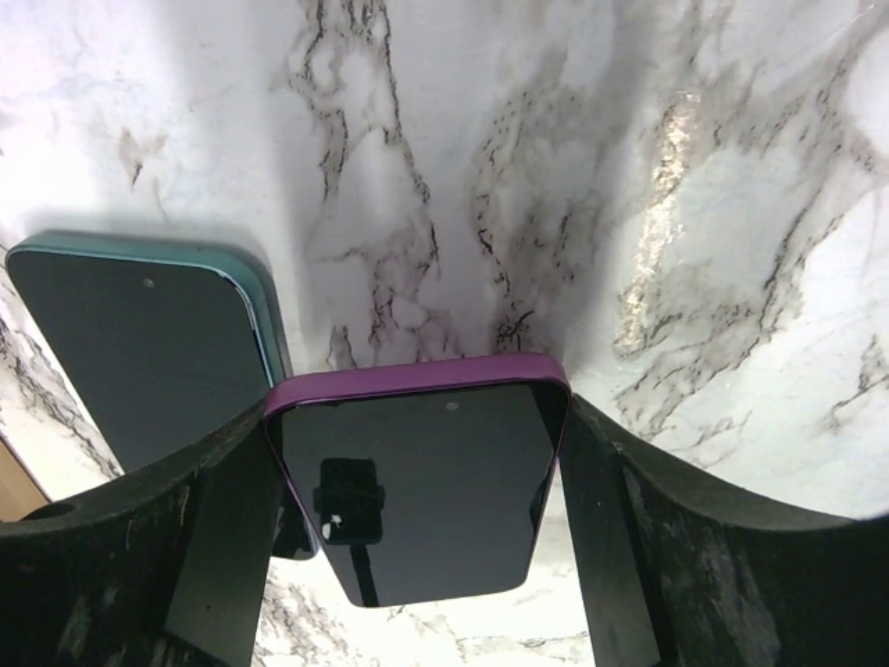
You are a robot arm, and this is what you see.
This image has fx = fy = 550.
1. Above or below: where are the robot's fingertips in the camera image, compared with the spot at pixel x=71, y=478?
above
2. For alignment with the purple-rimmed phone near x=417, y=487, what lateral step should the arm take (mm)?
3 mm left
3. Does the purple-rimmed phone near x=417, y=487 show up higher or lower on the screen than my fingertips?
lower
